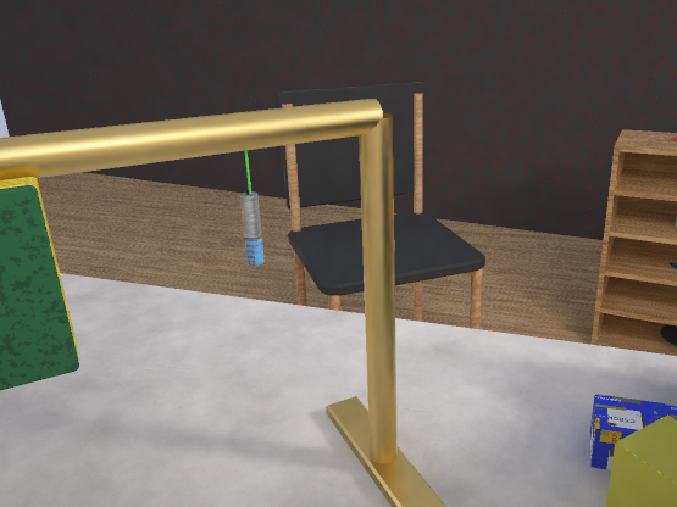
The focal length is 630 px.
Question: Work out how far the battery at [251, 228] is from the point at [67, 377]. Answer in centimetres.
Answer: about 36.3 cm

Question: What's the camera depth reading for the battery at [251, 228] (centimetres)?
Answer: about 37.6 cm

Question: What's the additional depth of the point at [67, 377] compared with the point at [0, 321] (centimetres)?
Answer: about 32.3 cm

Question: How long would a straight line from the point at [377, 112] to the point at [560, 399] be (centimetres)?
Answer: about 33.2 cm

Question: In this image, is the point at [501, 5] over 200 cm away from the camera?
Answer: yes

